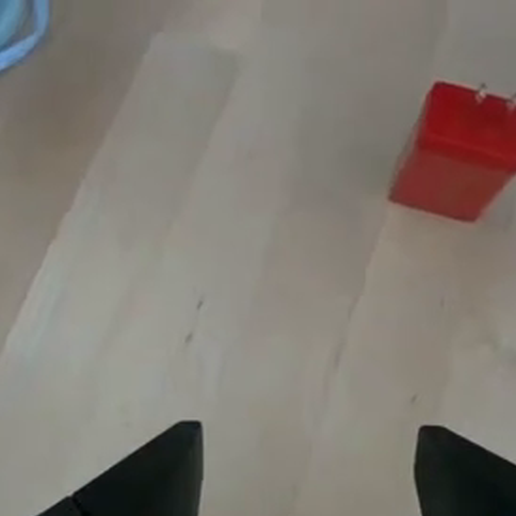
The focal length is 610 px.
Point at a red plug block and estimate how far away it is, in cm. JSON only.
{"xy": [467, 151], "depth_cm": 24.5}
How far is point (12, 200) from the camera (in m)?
0.282
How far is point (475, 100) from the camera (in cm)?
24.5
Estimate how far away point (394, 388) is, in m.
0.270
